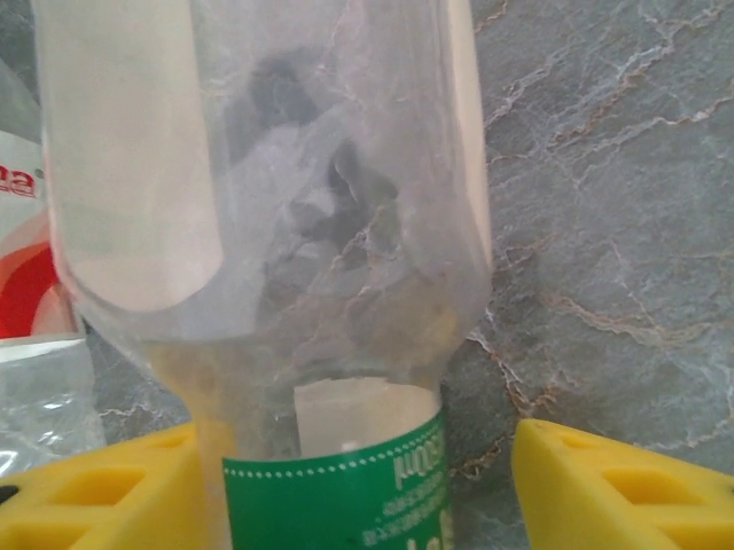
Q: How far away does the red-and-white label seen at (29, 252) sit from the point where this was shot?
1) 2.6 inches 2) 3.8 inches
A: 2
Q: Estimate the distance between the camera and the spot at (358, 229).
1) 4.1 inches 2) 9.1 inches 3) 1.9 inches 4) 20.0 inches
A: 1
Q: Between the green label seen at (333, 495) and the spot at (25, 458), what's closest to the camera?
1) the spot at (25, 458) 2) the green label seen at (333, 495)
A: 2
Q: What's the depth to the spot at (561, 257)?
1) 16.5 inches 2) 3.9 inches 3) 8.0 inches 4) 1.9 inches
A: 2
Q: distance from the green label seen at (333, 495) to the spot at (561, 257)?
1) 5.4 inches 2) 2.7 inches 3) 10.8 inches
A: 2
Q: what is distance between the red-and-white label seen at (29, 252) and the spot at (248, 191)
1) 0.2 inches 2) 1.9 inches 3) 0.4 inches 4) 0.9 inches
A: 2
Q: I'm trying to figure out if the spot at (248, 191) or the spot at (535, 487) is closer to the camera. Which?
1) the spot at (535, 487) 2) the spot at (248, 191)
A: 1
